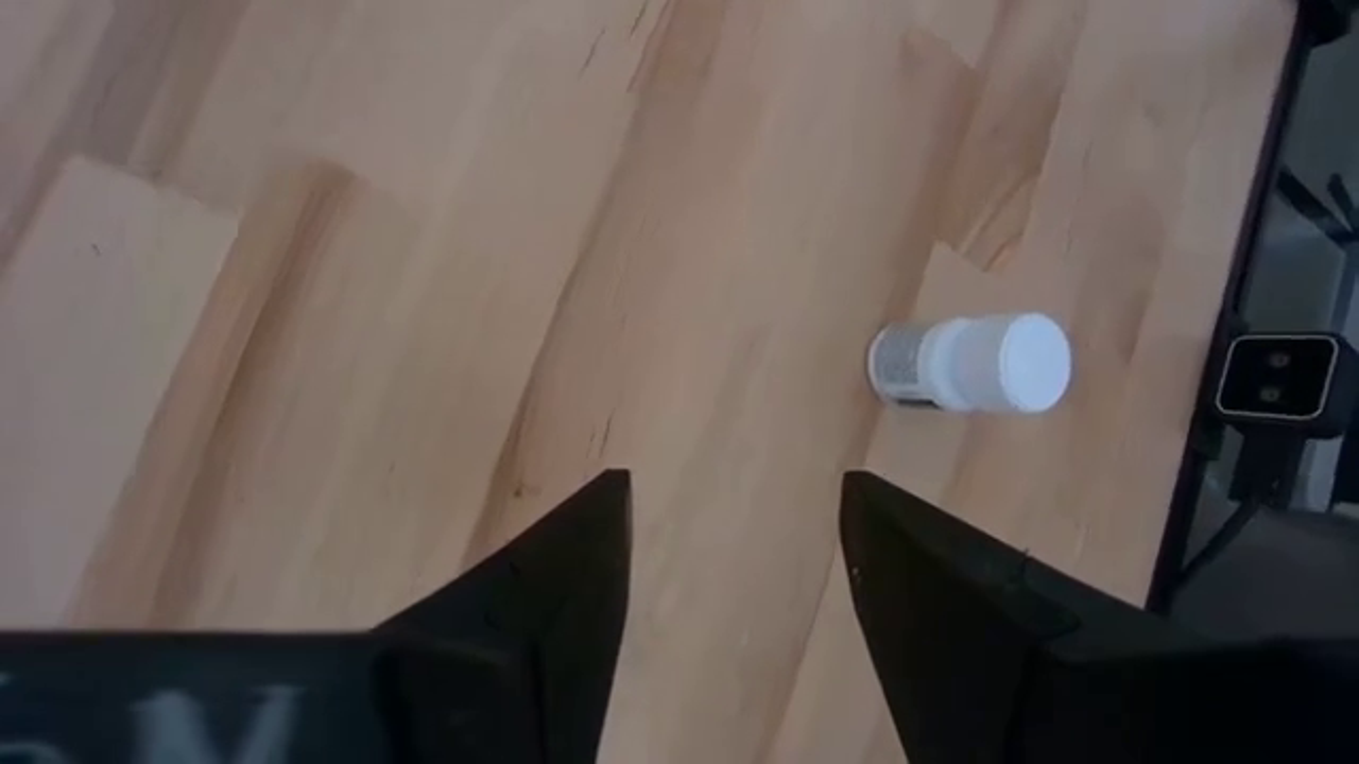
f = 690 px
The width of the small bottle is 3.2 centimeters.
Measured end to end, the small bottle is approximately 7.3 centimeters.
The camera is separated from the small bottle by 22.7 centimeters.
